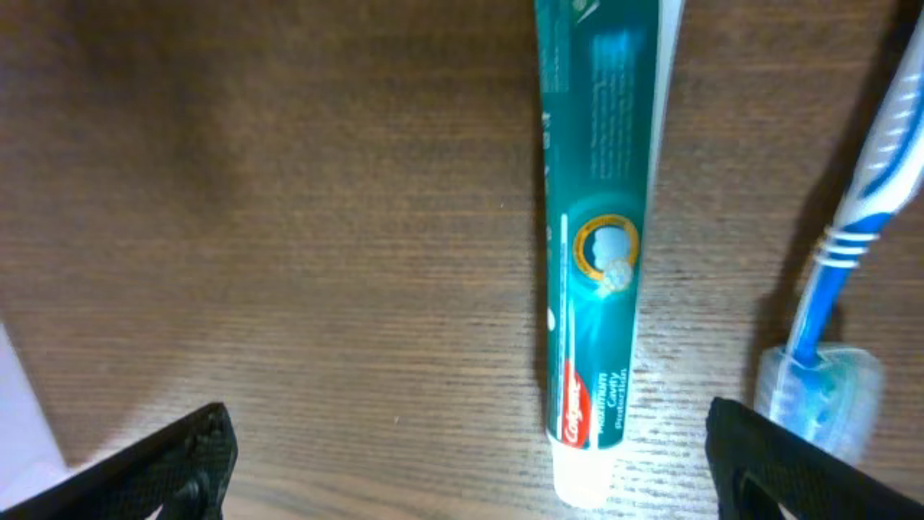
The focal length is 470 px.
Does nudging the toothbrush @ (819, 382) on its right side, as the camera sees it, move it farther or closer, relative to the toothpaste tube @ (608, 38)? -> closer
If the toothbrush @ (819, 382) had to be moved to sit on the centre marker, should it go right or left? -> left
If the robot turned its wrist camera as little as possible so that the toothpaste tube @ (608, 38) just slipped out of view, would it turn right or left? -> left
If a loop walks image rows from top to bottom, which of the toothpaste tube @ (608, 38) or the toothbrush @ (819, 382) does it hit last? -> the toothbrush
